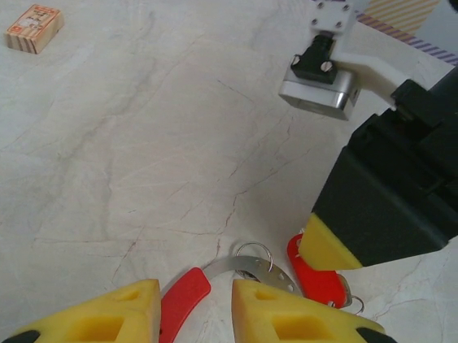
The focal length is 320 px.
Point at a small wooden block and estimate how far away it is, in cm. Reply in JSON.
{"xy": [39, 24], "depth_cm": 29.6}
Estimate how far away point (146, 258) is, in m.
0.194
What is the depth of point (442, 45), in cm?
49.5
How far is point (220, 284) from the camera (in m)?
0.193
